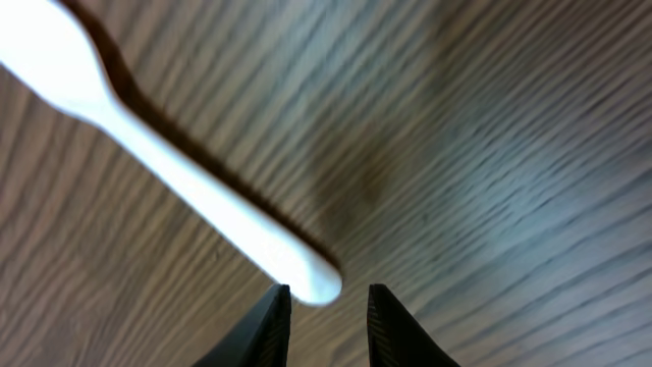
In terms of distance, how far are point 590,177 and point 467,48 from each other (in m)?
0.054

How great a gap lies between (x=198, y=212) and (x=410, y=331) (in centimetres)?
9.6

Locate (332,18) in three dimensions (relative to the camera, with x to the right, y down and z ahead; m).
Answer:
(0.003, -0.045, 0.092)

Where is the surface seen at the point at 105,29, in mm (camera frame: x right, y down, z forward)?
(-71, -50, 106)

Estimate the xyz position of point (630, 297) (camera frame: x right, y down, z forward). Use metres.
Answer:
(0.104, 0.039, 0.111)

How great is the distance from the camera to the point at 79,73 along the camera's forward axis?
10.8cm

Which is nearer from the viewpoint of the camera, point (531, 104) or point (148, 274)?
point (531, 104)

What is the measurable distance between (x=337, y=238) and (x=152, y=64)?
8.7 centimetres

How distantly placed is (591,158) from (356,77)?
0.235ft

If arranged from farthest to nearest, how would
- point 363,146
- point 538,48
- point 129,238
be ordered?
point 129,238 > point 363,146 > point 538,48

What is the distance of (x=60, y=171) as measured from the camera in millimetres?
138

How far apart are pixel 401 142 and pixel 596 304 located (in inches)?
3.57

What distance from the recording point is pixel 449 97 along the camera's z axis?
0.311 ft

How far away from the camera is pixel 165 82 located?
110 millimetres

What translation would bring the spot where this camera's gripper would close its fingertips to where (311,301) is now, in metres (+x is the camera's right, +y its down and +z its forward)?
(-0.005, 0.014, 0.042)

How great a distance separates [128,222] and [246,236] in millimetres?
57

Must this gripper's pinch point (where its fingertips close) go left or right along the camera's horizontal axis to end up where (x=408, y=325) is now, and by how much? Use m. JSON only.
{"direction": "right", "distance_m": 0.018}

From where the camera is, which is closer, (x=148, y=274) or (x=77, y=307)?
(x=148, y=274)

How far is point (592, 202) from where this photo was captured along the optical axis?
0.326 ft

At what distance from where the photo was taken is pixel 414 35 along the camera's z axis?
0.090 m

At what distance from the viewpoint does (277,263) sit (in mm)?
130

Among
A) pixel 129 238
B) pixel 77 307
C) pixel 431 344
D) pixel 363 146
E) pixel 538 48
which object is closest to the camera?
pixel 431 344

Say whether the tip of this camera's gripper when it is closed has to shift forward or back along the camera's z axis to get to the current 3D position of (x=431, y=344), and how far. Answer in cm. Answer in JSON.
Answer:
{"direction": "back", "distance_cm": 3.4}

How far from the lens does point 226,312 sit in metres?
0.156

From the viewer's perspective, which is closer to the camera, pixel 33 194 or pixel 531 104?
pixel 531 104

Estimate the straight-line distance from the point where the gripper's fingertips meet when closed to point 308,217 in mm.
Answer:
36

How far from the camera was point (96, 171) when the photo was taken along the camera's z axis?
13.4 cm
